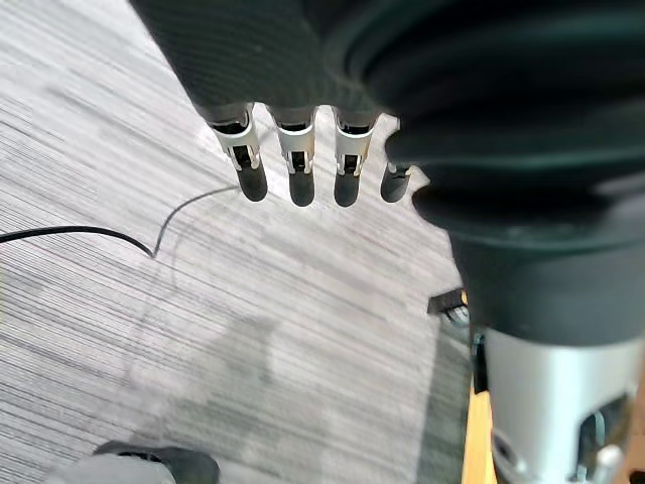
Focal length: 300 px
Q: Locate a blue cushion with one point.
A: I can't find the blue cushion in this picture.
